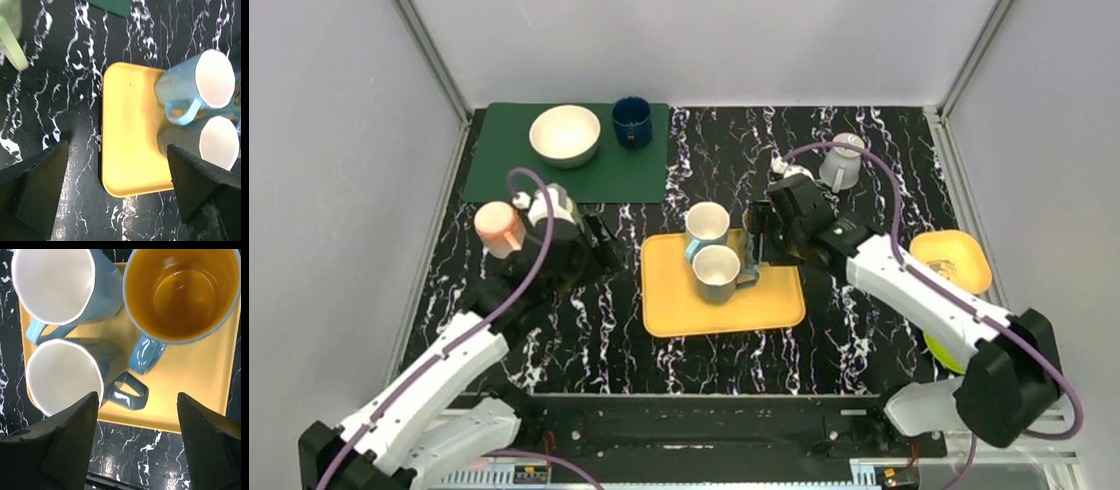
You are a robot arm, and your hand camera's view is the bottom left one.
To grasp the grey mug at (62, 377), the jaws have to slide left.
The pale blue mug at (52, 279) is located 13 cm from the end effector's fingertips.
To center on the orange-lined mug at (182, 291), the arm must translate right.
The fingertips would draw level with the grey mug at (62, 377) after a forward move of 5 cm.
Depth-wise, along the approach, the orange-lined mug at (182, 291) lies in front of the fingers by 15 cm.
